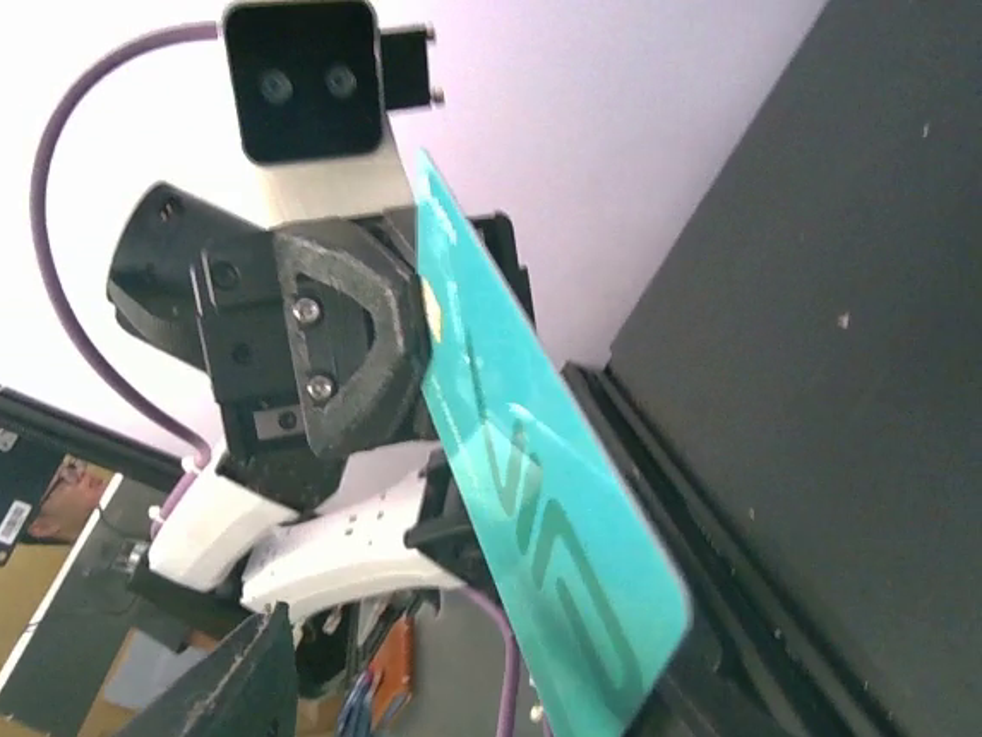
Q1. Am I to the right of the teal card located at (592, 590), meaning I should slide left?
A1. No.

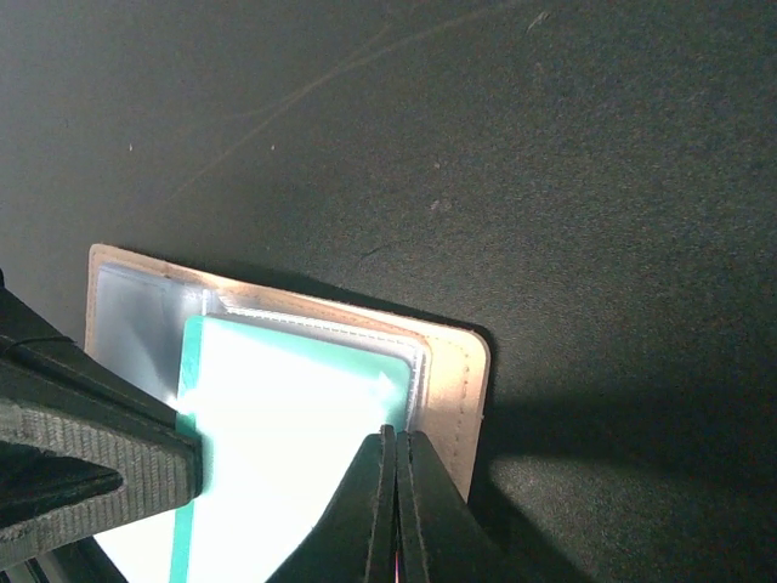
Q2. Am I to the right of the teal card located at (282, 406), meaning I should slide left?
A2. Yes.

